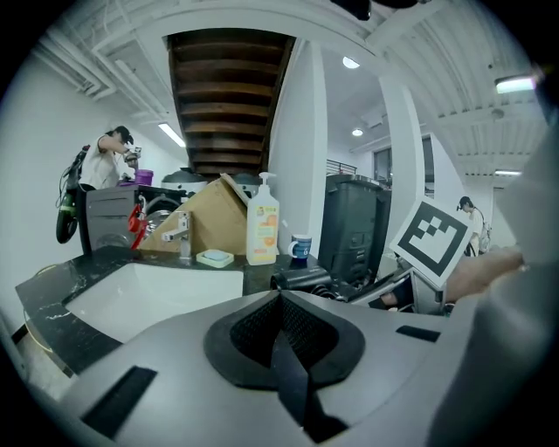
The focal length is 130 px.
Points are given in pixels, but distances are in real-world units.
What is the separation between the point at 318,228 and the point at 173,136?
3.61m

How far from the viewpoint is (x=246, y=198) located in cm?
43.9

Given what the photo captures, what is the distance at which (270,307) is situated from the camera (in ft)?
0.30

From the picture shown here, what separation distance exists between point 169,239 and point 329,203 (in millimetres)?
1004

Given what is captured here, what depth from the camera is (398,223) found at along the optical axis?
0.92 meters

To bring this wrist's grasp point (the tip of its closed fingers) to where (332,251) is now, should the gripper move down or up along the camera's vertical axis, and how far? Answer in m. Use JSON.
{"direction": "down", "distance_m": 0.153}

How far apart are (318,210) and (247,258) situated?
1.811ft

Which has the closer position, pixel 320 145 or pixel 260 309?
pixel 260 309

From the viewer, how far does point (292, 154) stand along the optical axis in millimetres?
1133

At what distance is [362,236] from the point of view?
38.53 inches

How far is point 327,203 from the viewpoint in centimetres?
100.0

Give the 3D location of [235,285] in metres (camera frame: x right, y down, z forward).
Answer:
(-0.112, 0.160, 0.313)

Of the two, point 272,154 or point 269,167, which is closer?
point 272,154

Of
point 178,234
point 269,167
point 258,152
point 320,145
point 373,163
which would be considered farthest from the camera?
point 373,163

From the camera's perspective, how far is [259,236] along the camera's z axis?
1.365ft

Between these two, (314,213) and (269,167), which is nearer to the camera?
(314,213)

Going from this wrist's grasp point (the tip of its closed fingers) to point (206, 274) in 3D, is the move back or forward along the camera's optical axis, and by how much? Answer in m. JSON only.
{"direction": "forward", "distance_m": 0.240}

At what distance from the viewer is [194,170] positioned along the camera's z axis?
2.07 meters

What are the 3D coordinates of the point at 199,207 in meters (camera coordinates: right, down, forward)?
(-0.284, -0.060, 0.430)

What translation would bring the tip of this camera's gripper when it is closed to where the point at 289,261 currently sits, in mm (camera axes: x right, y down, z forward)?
(32, 86, 368)

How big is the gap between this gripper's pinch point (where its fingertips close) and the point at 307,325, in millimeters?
41

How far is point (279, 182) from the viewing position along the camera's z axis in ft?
5.09

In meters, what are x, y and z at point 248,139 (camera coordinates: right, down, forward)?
(-0.475, -1.333, 1.832)

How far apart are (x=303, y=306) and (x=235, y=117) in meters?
2.13

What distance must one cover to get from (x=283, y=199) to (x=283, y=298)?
133.1 cm

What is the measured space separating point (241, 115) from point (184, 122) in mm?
843

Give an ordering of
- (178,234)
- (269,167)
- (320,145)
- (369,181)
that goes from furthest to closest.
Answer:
(269,167) → (369,181) → (320,145) → (178,234)
